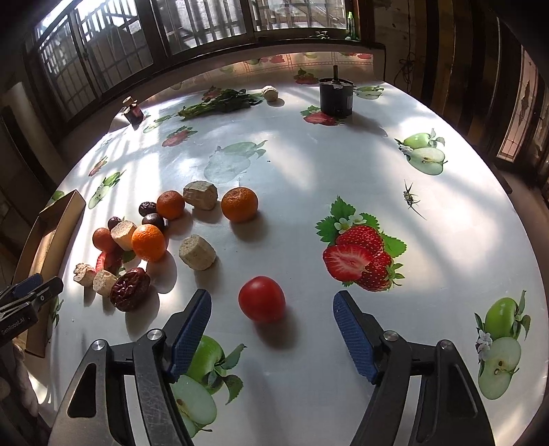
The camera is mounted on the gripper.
the spot at (x=291, y=198) depth: 8 inches
depth at the bench located at (x=309, y=171): 9 inches
the spot at (x=350, y=80) depth (from camera): 17 inches
distance from camera to the spot at (x=301, y=250): 7 inches
lens-to-spot at (x=258, y=391) distance: 4 inches
measured depth of the spot at (x=349, y=124): 11 inches
